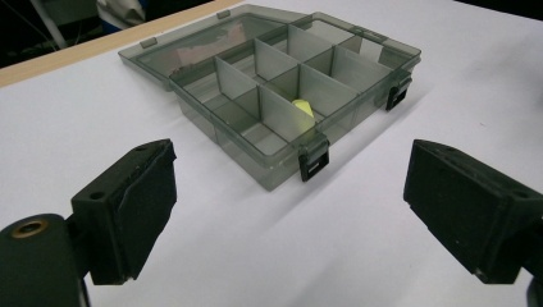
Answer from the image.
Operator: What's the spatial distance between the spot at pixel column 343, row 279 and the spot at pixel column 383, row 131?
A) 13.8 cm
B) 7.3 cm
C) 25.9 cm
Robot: A
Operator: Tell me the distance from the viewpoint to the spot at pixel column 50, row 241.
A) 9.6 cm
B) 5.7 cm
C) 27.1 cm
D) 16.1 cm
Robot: B
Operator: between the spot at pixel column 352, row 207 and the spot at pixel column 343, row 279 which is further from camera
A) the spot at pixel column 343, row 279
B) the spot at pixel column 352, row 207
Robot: B
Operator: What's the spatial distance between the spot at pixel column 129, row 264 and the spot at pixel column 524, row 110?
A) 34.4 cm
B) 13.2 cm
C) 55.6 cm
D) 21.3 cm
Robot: A
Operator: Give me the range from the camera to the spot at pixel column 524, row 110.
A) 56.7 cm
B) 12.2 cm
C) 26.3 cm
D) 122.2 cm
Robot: C
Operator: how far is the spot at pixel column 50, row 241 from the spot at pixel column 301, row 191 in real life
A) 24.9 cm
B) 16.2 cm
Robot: B
